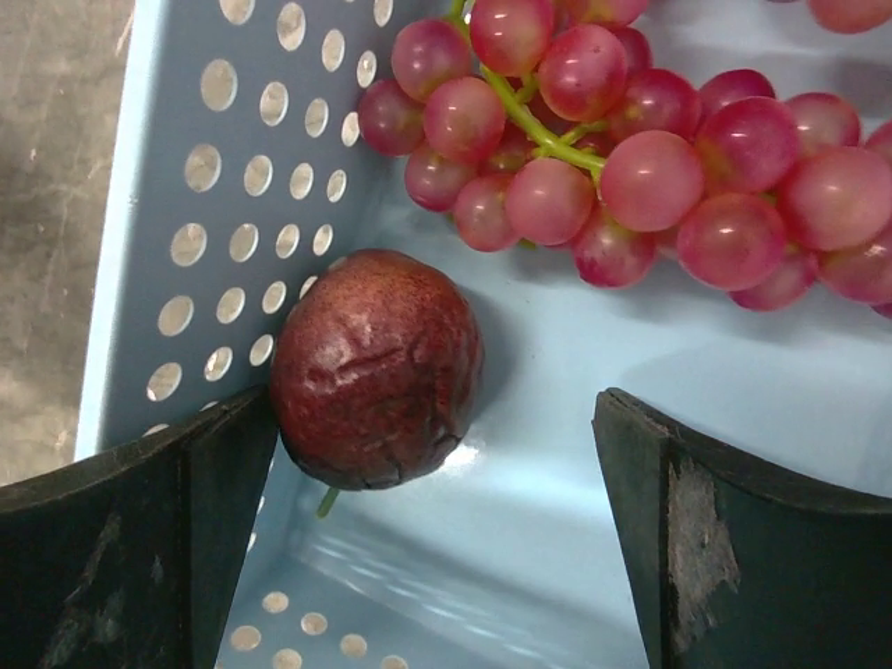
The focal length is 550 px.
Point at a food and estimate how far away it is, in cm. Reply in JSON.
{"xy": [577, 149], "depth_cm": 12.2}
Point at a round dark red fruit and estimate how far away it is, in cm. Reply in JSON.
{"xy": [379, 349], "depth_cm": 12.3}
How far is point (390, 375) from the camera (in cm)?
12.3
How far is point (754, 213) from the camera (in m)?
0.098
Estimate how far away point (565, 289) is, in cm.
15.5
